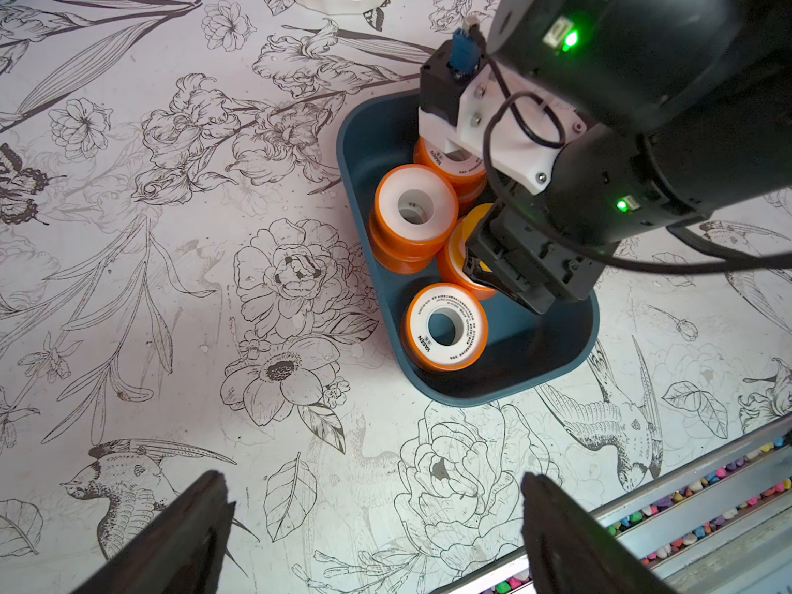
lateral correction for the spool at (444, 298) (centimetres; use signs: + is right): +5.6
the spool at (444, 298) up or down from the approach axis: down
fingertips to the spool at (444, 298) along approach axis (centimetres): 20.2
